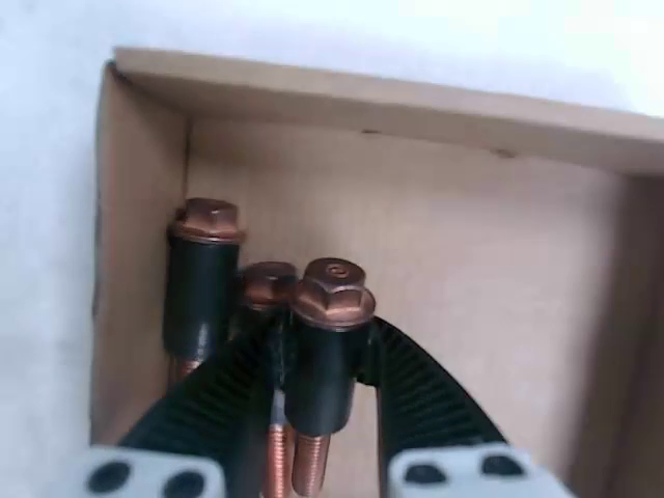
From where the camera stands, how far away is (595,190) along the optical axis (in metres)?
0.134

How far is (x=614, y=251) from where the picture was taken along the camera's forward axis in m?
0.137

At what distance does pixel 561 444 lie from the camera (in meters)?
0.149

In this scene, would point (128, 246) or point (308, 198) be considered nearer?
point (128, 246)

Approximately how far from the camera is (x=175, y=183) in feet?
0.415

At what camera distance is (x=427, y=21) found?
0.421 ft

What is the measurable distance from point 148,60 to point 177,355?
0.076 metres

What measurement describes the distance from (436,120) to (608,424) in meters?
0.112

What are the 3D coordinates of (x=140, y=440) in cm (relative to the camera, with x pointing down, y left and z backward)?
(3.3, 3.5, -8.1)

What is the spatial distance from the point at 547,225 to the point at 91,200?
13.0 cm

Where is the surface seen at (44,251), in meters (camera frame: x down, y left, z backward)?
(0.001, 0.086, -0.136)

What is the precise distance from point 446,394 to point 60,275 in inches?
4.49

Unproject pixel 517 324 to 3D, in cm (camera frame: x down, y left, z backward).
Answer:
(2.2, -5.3, -14.1)

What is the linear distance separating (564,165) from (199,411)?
4.47 inches

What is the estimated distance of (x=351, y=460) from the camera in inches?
5.84

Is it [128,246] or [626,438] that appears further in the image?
[626,438]

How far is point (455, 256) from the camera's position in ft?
0.450

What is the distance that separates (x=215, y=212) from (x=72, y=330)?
6.2 cm

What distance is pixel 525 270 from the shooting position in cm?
13.8

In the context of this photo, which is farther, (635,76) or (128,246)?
(635,76)

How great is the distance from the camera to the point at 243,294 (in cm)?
12.4
